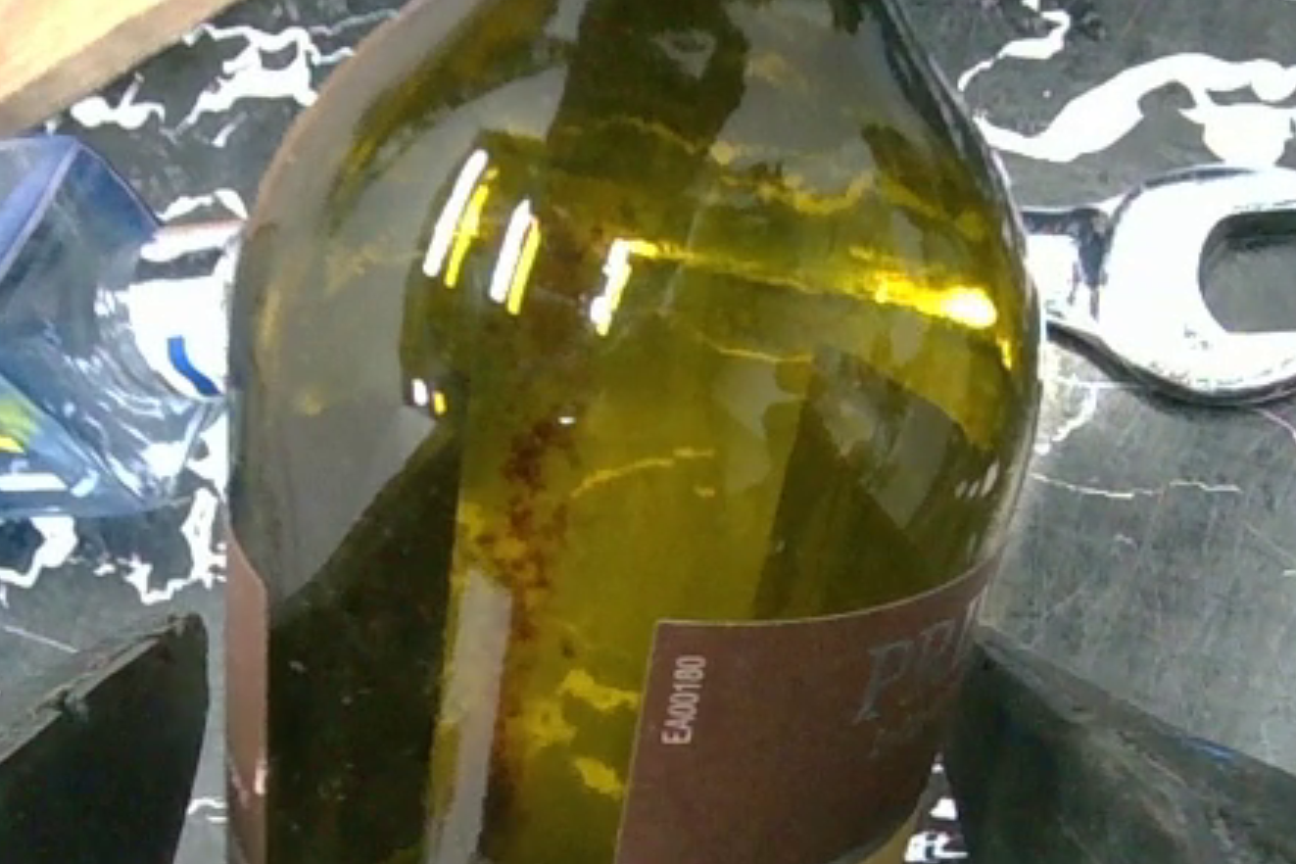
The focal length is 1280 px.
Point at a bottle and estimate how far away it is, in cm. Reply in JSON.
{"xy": [642, 324], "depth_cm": 8.7}
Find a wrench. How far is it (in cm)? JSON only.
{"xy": [1118, 251], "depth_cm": 22.9}
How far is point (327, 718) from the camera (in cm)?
10.4
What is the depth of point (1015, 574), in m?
0.226
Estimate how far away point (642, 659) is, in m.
0.093
